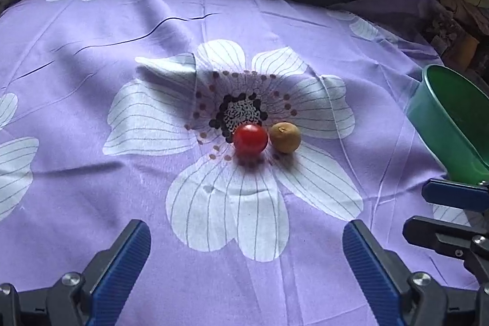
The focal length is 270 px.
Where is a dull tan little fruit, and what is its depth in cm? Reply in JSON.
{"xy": [285, 137], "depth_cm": 22.6}
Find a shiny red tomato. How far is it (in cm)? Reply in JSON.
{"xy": [250, 139], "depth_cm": 21.7}
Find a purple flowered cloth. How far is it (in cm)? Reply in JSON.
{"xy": [93, 111], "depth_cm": 20.1}
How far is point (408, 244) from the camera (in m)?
0.190
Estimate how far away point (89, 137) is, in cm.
18.1
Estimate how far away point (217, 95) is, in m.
0.239
